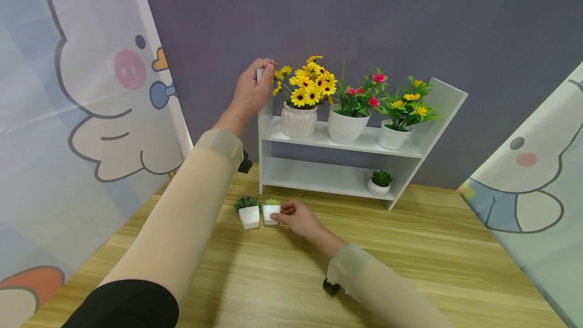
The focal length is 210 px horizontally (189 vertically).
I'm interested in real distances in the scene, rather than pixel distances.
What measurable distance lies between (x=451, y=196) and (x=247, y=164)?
2.394 feet

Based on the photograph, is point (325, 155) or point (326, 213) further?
point (325, 155)

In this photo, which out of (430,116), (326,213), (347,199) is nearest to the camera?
(430,116)

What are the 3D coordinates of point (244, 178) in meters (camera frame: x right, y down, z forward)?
(-0.169, 0.055, 0.708)

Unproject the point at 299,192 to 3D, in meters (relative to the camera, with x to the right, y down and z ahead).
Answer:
(0.021, 0.102, 0.666)

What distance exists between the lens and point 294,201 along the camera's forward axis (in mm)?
546

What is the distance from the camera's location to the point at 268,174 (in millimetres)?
676

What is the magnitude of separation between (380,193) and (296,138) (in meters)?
0.306

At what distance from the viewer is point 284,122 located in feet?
1.672

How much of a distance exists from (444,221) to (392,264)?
10.51 inches

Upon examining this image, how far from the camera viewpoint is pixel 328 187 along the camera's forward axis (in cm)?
64.4

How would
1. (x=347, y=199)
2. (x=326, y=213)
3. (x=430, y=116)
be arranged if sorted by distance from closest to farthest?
(x=430, y=116) < (x=326, y=213) < (x=347, y=199)

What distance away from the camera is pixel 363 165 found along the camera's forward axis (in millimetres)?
683

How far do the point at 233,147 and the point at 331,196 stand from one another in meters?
0.400

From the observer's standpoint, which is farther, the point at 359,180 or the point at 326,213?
the point at 359,180

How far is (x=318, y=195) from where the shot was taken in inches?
25.91

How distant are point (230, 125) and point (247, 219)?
271 mm

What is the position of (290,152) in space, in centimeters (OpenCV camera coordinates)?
(-1.0, -4.1, 68.7)

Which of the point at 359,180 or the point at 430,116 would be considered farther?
the point at 359,180

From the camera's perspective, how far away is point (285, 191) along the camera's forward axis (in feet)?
2.173

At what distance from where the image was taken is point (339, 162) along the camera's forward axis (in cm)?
68.4

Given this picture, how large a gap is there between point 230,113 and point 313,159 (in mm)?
367

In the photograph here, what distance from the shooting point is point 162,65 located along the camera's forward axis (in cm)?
53.0
